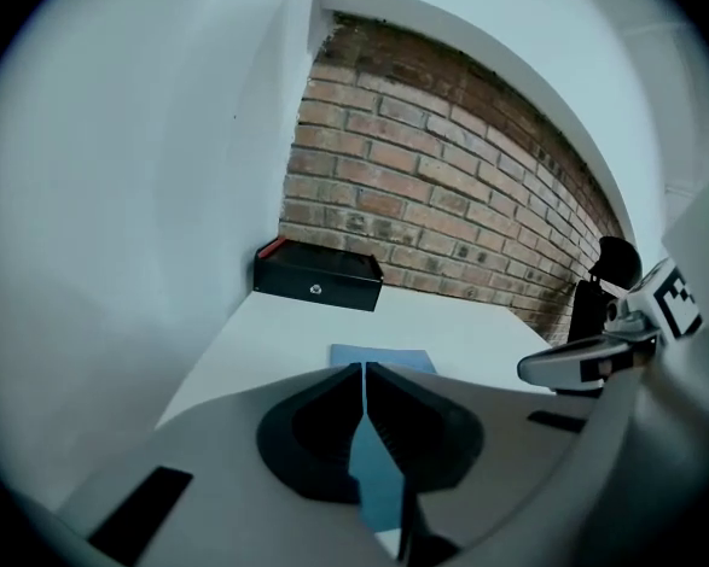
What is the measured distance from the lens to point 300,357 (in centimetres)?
22.8

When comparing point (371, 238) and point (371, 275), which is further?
point (371, 238)

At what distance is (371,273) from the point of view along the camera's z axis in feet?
1.215

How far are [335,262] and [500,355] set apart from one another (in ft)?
1.332

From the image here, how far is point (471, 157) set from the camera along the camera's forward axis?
0.367m

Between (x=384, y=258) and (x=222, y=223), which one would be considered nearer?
(x=222, y=223)

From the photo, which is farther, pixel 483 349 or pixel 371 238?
pixel 371 238

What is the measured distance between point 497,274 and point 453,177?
0.359m

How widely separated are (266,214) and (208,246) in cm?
16.7

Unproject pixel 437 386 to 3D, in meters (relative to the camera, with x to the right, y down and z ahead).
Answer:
(0.036, 0.046, 0.070)

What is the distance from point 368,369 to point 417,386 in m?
0.035

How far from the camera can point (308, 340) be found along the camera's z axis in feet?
0.851

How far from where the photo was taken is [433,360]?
0.273 m

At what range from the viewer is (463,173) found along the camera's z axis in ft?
1.267

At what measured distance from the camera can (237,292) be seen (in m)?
0.300

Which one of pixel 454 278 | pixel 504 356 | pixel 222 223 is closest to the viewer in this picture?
pixel 222 223

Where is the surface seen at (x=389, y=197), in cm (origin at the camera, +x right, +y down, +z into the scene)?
(8.4, -20.8, 40.7)

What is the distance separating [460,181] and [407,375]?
507 millimetres

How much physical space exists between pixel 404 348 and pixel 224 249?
12.70 inches

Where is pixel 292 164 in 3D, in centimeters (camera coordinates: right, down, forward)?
(-14.3, -27.1, 36.1)

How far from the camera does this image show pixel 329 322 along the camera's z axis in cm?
30.7

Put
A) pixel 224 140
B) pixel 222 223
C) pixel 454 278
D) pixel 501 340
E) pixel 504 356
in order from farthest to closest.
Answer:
pixel 454 278 > pixel 501 340 > pixel 504 356 > pixel 222 223 > pixel 224 140

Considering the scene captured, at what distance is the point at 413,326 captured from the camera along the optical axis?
0.352 metres
